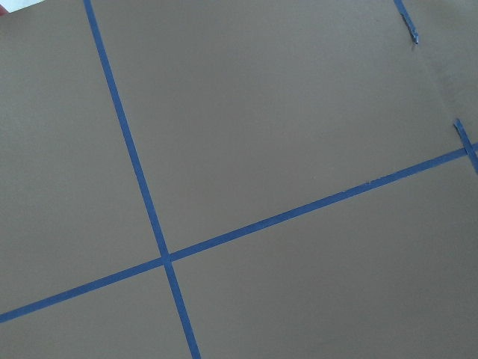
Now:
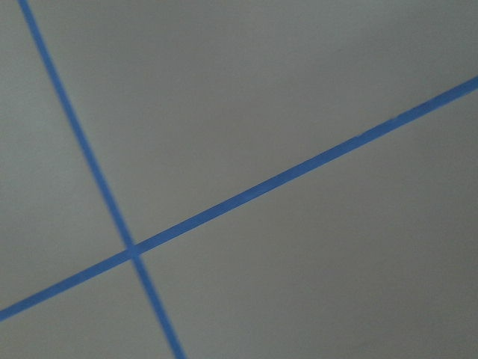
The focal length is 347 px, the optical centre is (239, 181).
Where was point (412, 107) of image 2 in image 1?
[402, 165]
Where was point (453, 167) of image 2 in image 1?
[426, 210]
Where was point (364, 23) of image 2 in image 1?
[374, 102]
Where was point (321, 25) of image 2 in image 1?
[344, 99]
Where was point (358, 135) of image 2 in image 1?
[365, 181]
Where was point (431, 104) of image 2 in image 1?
[415, 164]
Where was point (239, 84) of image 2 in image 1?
[283, 134]
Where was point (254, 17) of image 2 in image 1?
[297, 87]
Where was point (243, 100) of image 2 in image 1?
[285, 146]
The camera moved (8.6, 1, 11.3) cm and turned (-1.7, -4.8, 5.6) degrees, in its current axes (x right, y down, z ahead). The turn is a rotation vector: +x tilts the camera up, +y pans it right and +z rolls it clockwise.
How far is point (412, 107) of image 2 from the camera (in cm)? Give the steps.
Match in image 1: (402, 165)
Lens distortion: small
With the camera's turn undone = (402, 165) rotated by (1.7, 4.8, -5.6) degrees = (436, 136)
Shift in y = 136 - 107 = 29 px
Pixels from centre = 136 - 181 = -45 px
Depth = (focal length * move down - pixels from centre * move ahead) / shift = (347 * 1 - (-45) * 11.3) / 29 = (347 - (-508.5)) / 29 = 855.5 / 29 = 29.5 cm
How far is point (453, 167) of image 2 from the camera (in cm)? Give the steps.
Match in image 1: (426, 210)
Lens distortion: small
With the camera's turn undone = (426, 210) rotated by (1.7, 4.8, -5.6) degrees = (467, 180)
Shift in x = 467 - 453 = 14 px
Pixels from centre = 467 - 239 = 228 px
Depth = (focal length * move right - pixels from centre * move ahead) / shift = (347 * 8.6 - 228 * 11.3) / 14 = (2984.2 - 2576.4) / 14 = 407.8 / 14 = 29.1 cm
